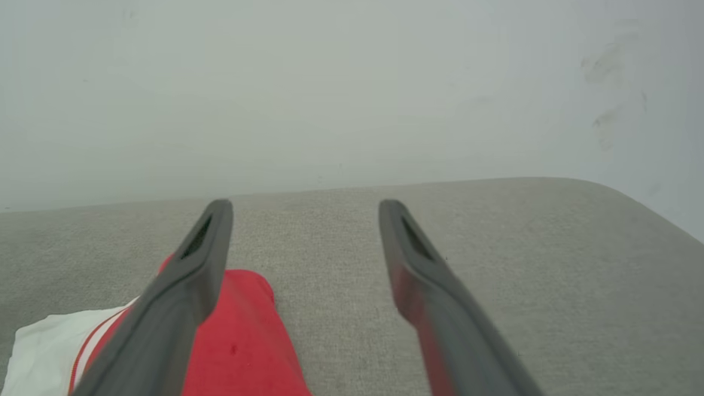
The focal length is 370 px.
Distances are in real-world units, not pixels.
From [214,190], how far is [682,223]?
879 mm

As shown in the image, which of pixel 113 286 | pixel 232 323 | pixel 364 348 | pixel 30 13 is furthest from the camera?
pixel 30 13

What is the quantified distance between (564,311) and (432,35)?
0.43 m

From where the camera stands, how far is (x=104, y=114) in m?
0.58

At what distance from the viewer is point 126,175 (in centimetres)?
63.4

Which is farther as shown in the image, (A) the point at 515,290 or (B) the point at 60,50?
(B) the point at 60,50

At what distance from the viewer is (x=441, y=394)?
0.07 meters

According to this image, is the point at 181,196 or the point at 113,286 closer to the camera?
the point at 113,286

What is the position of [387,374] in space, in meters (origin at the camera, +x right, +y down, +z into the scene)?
(0.022, 0.113, 0.240)

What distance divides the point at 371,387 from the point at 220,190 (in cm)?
50.9

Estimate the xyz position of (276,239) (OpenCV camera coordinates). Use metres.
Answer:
(-0.077, 0.043, 0.371)

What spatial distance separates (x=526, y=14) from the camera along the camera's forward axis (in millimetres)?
569

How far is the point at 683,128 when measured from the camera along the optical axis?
2.180 feet

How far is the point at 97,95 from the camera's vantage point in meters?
0.57

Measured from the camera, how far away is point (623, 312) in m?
0.29

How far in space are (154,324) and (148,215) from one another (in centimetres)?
43.0

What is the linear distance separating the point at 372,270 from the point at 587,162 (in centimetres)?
54.0

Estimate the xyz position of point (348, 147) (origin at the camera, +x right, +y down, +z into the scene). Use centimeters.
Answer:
(-0.8, -8.9, 64.0)

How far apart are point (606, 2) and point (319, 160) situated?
490 millimetres

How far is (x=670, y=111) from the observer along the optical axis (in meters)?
0.65

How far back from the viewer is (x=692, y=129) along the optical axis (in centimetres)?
66.6

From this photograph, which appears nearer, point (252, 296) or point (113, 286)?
point (252, 296)

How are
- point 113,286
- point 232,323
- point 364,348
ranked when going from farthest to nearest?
point 113,286 → point 364,348 → point 232,323
